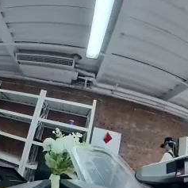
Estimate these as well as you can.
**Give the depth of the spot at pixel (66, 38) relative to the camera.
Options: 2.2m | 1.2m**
2.2m

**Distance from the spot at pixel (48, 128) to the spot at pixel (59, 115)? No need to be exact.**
0.4m

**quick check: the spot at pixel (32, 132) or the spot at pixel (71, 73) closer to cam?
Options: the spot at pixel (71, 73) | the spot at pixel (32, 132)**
the spot at pixel (32, 132)

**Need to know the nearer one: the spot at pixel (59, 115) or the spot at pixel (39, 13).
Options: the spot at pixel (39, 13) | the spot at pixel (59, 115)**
the spot at pixel (39, 13)

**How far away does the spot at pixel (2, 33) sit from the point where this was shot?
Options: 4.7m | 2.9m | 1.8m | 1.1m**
1.8m

